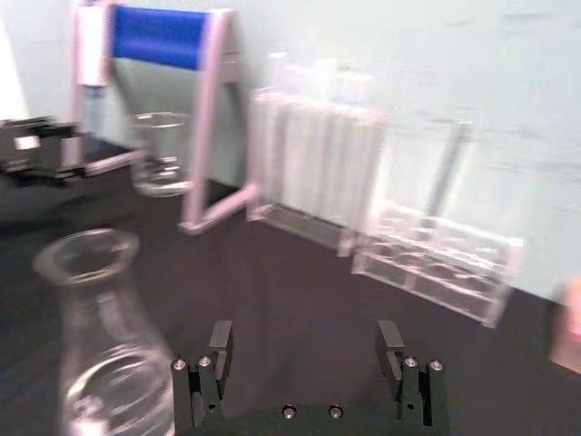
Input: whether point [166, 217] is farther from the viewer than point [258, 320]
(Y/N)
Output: Y
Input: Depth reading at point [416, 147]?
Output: 434 mm
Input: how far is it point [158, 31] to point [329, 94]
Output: 242 mm
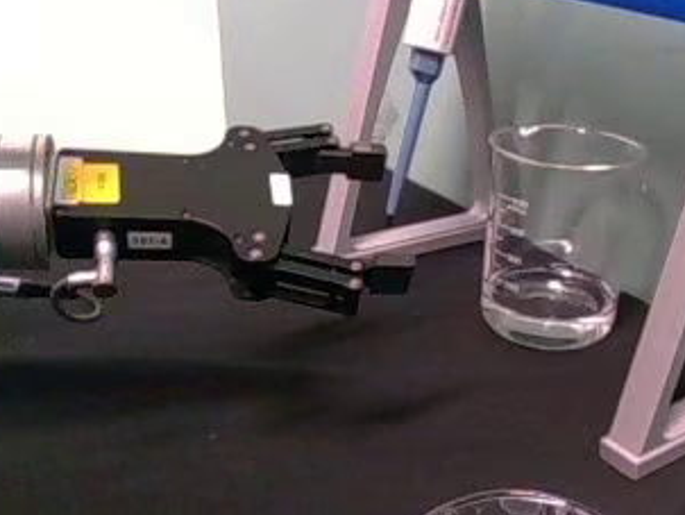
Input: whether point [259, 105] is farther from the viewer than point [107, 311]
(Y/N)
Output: Y
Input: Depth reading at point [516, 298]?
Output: 527 mm
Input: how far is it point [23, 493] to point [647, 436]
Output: 285 mm
